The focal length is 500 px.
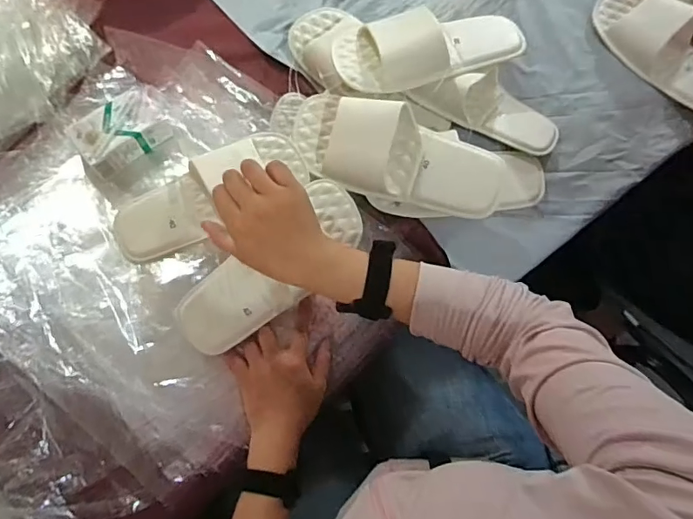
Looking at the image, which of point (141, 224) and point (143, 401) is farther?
point (141, 224)

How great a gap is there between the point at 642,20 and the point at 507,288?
1.557ft

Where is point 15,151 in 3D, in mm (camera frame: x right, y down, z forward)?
(-400, -131, 600)

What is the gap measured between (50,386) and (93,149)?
0.277 meters

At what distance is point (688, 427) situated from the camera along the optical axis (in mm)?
285

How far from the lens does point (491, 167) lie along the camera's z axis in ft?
1.845

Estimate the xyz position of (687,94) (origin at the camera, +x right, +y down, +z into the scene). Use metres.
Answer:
(0.444, -0.215, 0.648)

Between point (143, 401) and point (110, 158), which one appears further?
point (110, 158)

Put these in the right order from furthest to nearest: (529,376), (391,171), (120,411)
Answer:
(391,171) > (120,411) > (529,376)

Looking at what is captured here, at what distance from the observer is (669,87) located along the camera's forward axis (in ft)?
2.166

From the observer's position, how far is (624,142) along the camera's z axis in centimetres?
66.1

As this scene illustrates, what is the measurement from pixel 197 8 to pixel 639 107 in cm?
62.3

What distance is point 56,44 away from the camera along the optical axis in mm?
654

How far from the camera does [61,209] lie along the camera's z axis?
1.929 ft

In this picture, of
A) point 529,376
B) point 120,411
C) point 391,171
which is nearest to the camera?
point 529,376

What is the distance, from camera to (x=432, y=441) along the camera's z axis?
0.619 m

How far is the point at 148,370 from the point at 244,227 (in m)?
0.219

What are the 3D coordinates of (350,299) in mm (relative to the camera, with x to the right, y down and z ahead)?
(4, 36, 453)

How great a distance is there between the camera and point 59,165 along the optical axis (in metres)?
0.622

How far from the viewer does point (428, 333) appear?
45.1cm

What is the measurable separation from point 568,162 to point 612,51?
172 mm

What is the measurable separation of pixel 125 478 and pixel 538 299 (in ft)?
1.508

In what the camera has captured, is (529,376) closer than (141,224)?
Yes
